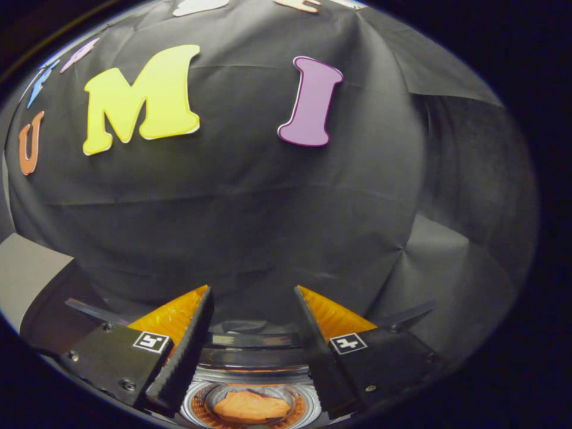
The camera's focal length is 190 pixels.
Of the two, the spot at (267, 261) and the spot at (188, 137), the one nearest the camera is the spot at (188, 137).
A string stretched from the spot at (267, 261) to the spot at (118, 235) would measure 51.4 cm.
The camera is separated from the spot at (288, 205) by 53.5 cm.
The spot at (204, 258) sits 54.9 cm from the camera.
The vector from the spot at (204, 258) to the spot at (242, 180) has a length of 30.8 cm.
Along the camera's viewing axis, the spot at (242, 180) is 47.0 cm out.
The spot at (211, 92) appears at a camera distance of 33.3 cm.
